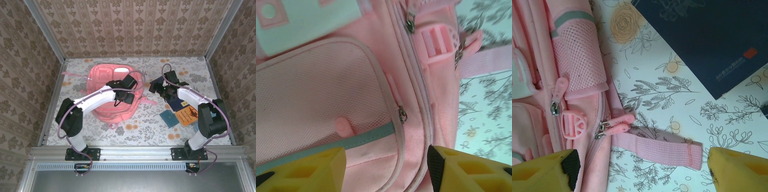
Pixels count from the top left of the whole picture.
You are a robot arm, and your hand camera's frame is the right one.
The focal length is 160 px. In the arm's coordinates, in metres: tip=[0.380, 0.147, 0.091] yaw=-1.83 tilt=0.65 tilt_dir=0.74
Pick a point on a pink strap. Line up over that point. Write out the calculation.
Pink strap: at (656, 150)
Where the gripper would land: (683, 123)
Offset right in the picture: about -0.030 m
Offset up in the picture: about -0.035 m
Picture right, in the arm's axes = (cos(yaw), sin(yaw)) = (cos(-1.83), sin(-1.83)) = (-0.256, -0.967)
Picture up, in the arm's axes = (-sin(yaw), cos(yaw)) = (0.967, -0.256)
Move = offset right * picture right + offset up * picture up = -0.030 * (-0.256, -0.967) + (-0.035) * (0.967, -0.256) = (-0.026, 0.038) m
Target = tip + move = (0.380, 0.147) + (-0.026, 0.038) = (0.354, 0.185) m
Length of the move = sqrt((-0.026)^2 + 0.038^2) = 0.046 m
Already lined up (within 0.02 m)? 0.046 >= 0.02, so no
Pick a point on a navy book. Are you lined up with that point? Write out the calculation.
Navy book: at (704, 40)
Where the gripper would land: (683, 123)
Offset right in the picture: about 0.022 m
Offset up in the picture: about 0.076 m
Picture right, in the arm's axes = (cos(yaw), sin(yaw)) = (cos(-1.83), sin(-1.83)) = (-0.256, -0.967)
Picture up, in the arm's axes = (-sin(yaw), cos(yaw)) = (0.967, -0.256)
Move = offset right * picture right + offset up * picture up = 0.022 * (-0.256, -0.967) + 0.076 * (0.967, -0.256) = (0.068, -0.041) m
Target = tip + move = (0.380, 0.147) + (0.068, -0.041) = (0.448, 0.106) m
Length of the move = sqrt(0.068^2 + (-0.041)^2) = 0.079 m
Lined up (within 0.02 m)? 0.079 >= 0.02, so no
